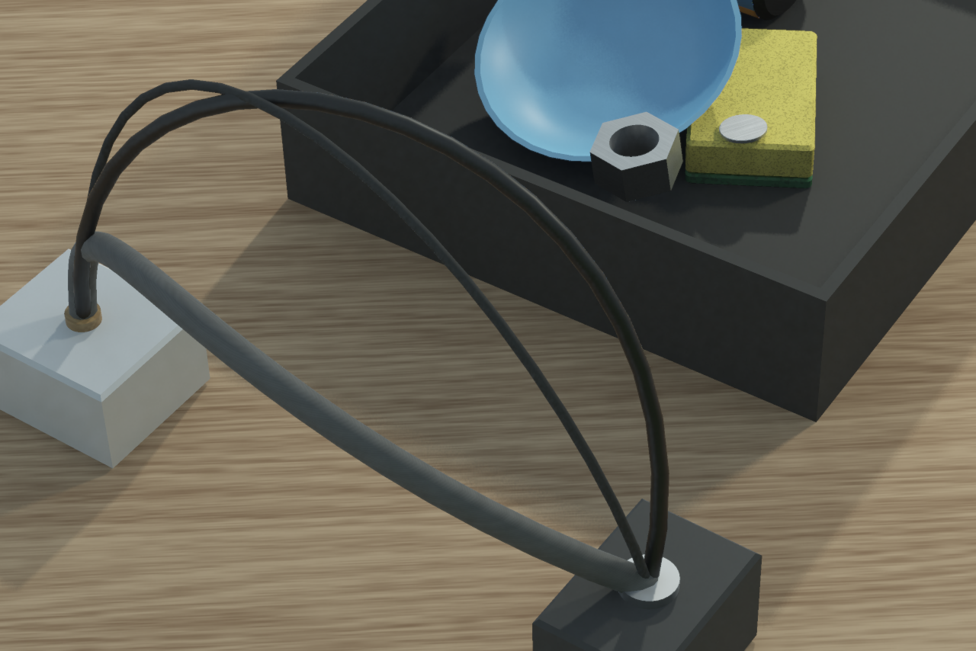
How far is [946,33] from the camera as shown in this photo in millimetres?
1429

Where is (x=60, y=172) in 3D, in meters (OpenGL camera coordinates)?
(-0.218, 0.078, -1.367)

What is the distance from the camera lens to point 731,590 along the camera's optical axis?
3.548 ft

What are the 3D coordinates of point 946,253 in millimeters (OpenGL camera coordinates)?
(223, 35, -1301)

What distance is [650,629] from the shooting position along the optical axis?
1066 mm

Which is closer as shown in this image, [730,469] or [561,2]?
[730,469]

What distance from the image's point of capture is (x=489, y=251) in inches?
50.49

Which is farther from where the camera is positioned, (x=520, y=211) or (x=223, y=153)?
(x=223, y=153)

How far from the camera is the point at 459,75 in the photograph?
4.635 ft

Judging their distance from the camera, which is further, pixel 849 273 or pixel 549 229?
pixel 849 273

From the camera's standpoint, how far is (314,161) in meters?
1.317

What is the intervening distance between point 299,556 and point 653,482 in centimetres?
18.8

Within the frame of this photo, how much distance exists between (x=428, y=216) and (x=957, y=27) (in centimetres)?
33.0

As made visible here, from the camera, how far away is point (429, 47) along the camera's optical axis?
140.3cm

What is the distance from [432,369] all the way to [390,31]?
20.2cm

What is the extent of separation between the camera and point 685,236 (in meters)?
1.206

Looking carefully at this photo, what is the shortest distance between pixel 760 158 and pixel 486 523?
1.143ft

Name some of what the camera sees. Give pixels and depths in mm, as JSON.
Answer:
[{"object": "coin", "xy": [743, 129], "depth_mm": 1326}, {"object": "nut", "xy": [636, 156], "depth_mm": 1282}]
